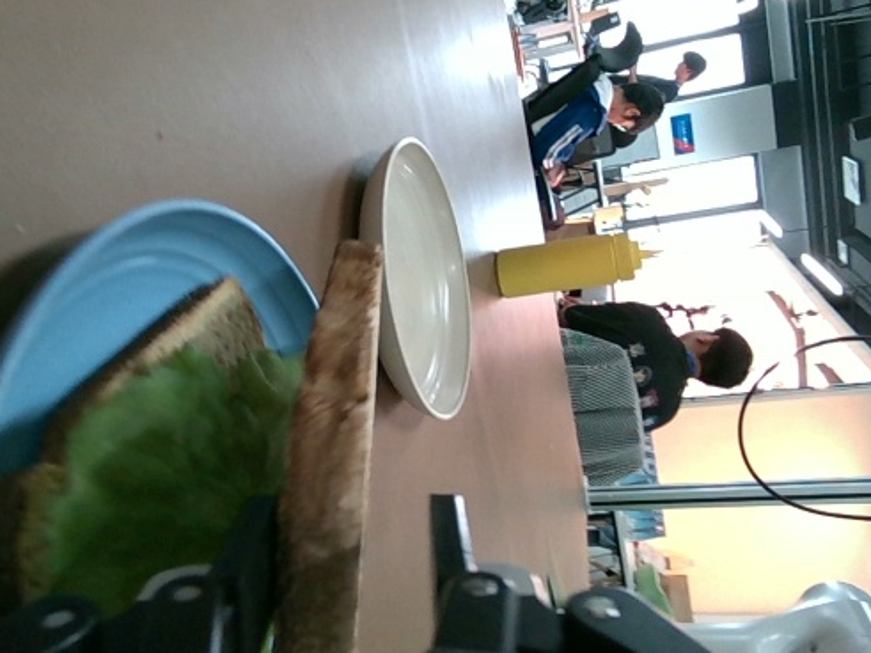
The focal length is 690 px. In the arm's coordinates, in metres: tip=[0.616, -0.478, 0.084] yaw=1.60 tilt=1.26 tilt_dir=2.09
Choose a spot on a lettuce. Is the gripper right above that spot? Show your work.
Lettuce: pixel (164, 462)
Spot straight below the gripper: (177, 537)
Offset right in the picture: about -0.005 m
Offset up in the picture: about 0.019 m
Picture right, in the arm's axes = (cos(yaw), sin(yaw)) = (cos(1.60), sin(1.60)) = (-0.029, 1.000)
Picture up, in the arm's axes = (-sin(yaw), cos(yaw)) = (-1.000, -0.029)
Move = offset right * picture right + offset up * picture up = -0.005 * (-0.029, 1.000) + 0.019 * (-1.000, -0.029) = (-0.019, -0.006) m
New position = tip + move = (0.616, -0.478) + (-0.019, -0.006) = (0.597, -0.484) m
Distance to move = sqrt((-0.019)^2 + (-0.006)^2) = 0.01992 m
Lined up (within 0.02 m)? 0.01992 < 0.02, so yes
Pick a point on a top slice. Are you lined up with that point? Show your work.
Top slice: pixel (332, 409)
Spot straight below the gripper: (177, 537)
Offset right in the picture: about -0.026 m (as if seen from straight overhead; perspective puts the point's pixel right of the landing spot)
Offset up in the picture: about 0.025 m
Picture right, in the arm's axes = (cos(yaw), sin(yaw)) = (cos(1.60), sin(1.60)) = (-0.029, 1.000)
Picture up, in the arm's axes = (-sin(yaw), cos(yaw)) = (-1.000, -0.029)
Move = offset right * picture right + offset up * picture up = -0.026 * (-0.029, 1.000) + 0.025 * (-1.000, -0.029) = (-0.024, -0.027) m
New position = tip + move = (0.616, -0.478) + (-0.024, -0.027) = (0.592, -0.505) m
Distance to move = sqrt((-0.024)^2 + (-0.027)^2) = 0.036 m
Lined up (within 0.02 m)? 0.036 >= 0.02, so no
